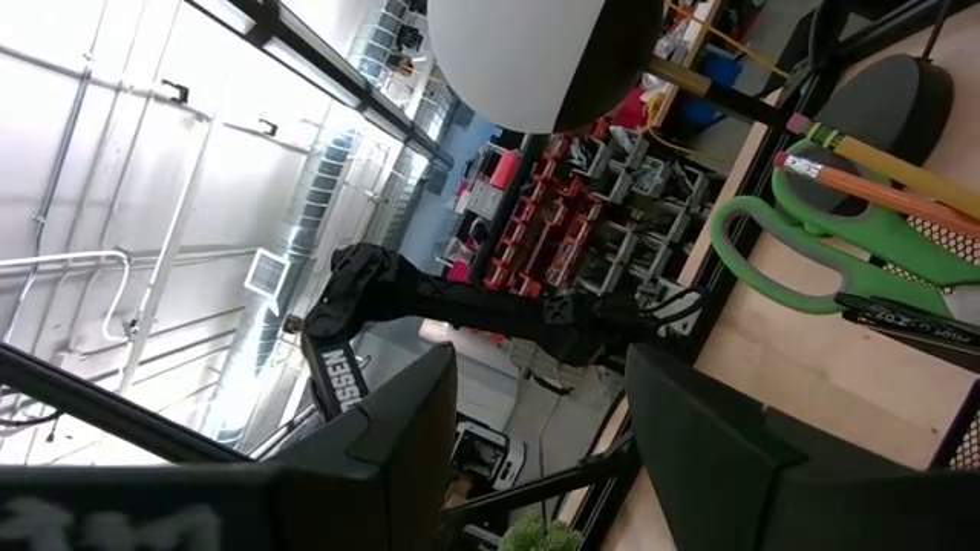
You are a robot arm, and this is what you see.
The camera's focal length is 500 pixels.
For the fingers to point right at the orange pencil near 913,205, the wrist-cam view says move up.
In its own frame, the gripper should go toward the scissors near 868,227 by 0.143m to the right and 0.005m up.
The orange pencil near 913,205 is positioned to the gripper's right.
